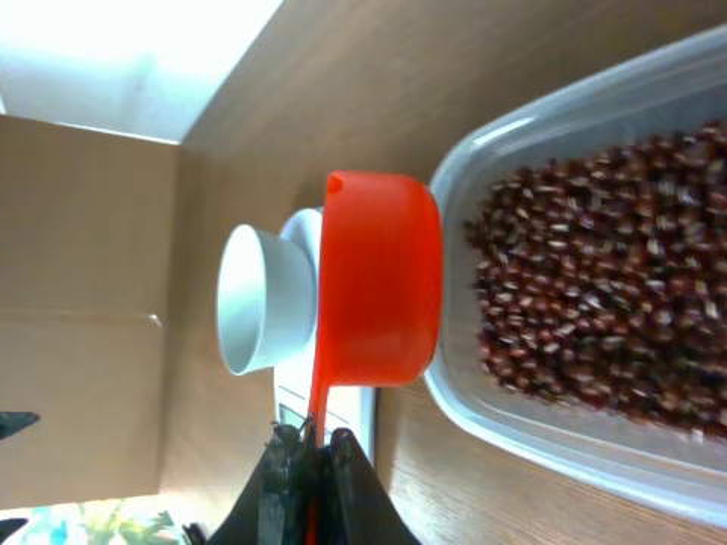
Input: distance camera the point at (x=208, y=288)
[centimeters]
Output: Approximately 81.3 cm
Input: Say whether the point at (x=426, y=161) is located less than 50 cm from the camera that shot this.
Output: Yes
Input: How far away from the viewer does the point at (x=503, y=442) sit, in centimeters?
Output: Approximately 17.6 cm
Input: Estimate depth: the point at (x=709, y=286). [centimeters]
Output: Approximately 15.0 cm
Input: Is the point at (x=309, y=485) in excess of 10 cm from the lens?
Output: No
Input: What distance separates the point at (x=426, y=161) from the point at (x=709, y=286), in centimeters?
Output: Approximately 21.4 cm
